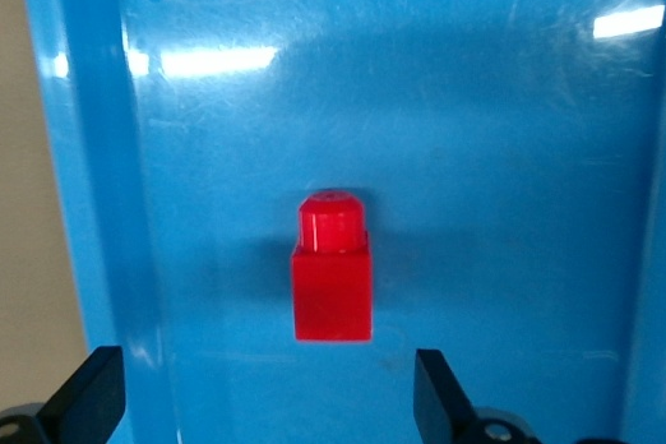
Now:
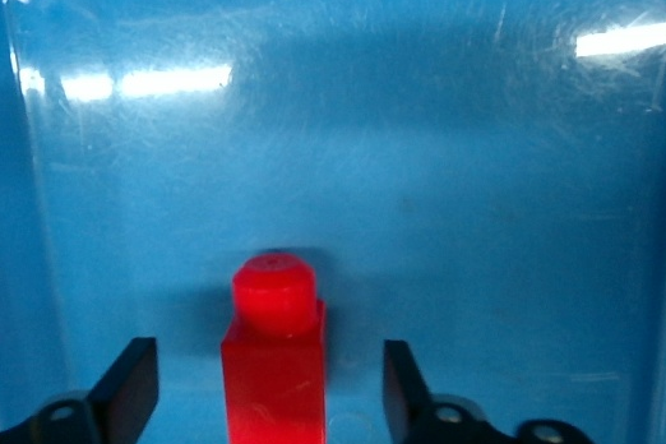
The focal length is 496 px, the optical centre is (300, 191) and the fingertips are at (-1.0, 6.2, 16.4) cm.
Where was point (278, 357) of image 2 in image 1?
[334, 268]
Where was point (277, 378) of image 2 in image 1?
[335, 284]
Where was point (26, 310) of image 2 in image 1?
[133, 249]
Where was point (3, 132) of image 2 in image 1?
[117, 97]
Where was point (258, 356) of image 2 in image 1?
[319, 266]
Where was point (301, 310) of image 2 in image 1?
[353, 232]
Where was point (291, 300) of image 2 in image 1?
[345, 223]
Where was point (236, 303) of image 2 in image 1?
[302, 225]
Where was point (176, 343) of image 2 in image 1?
[248, 268]
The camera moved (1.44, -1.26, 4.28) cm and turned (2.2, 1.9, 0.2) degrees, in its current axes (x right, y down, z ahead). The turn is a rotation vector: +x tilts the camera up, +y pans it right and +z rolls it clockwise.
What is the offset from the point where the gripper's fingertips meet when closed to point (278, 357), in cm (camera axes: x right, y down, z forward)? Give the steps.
Same point in image 1: (334, 268)
Lens distortion: small
Corrected for the turn = (334, 268) rotated by (-2.2, -1.9, -0.2) degrees = (318, 287)
Parallax in y = 287 - 357 = -70 px
Pixels from centre = 287 - 191 = 96 px
Depth = (focal length * move down - pixels from centre * move ahead) / parallax = (496 * (-1.26) - 96 * 4.28) / (-70) = (-624.96 - 410.88) / (-70) = -1035.84 / (-70) = 14.8 cm
Right of the camera = (x - centre x) * depth / focal length = (278 - 300) * 14.8 / 496 = -0.7 cm
Down from the camera = (y - centre y) * depth / focal length = (357 - 191) * 14.8 / 496 = 5.0 cm
From the fingertips = (right, down, depth) - fingertips = (-0.7, 5.0, 14.8) - (-1.0, 6.2, 16.4) = (0.3, -1.2, -1.6) cm
Between the fingers? maybe
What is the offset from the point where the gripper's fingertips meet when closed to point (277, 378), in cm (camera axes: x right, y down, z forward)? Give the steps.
Same point in image 1: (335, 284)
Lens distortion: small
Corrected for the turn = (335, 284) rotated by (-2.2, -1.9, -0.2) degrees = (319, 304)
Parallax in y = 304 - 378 = -74 px
Pixels from centre = 304 - 191 = 113 px
Depth = (focal length * move down - pixels from centre * move ahead) / parallax = (496 * (-1.26) - 113 * 4.28) / (-74) = (-624.96 - 483.64) / (-74) = -1108.6 / (-74) = 15.0 cm
Right of the camera = (x - centre x) * depth / focal length = (277 - 300) * 15.0 / 496 = -0.7 cm
Down from the camera = (y - centre y) * depth / focal length = (378 - 191) * 15.0 / 496 = 5.7 cm
From the fingertips = (right, down, depth) - fingertips = (-0.7, 5.7, 15.0) - (-1.0, 6.2, 16.4) = (0.3, -0.5, -1.4) cm
Between the fingers? yes
